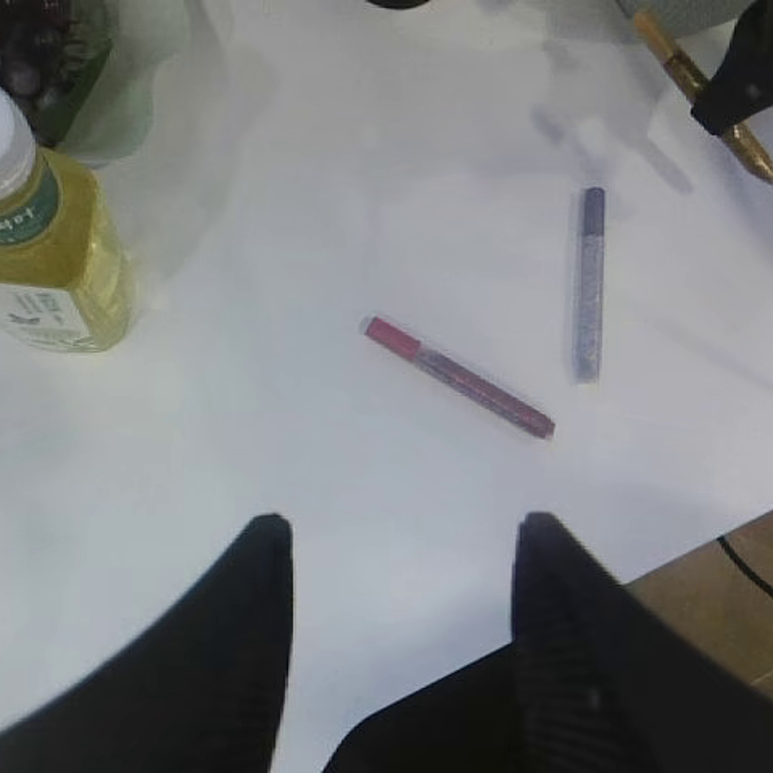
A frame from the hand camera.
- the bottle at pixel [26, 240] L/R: left
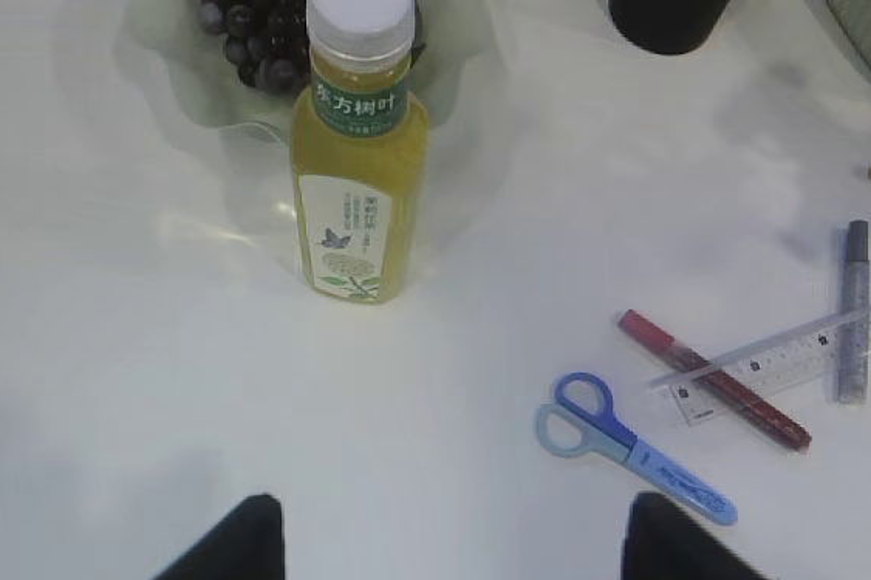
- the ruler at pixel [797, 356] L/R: right
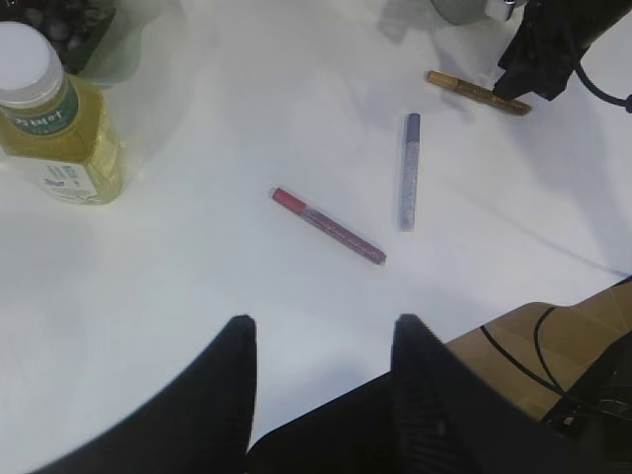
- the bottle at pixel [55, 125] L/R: left
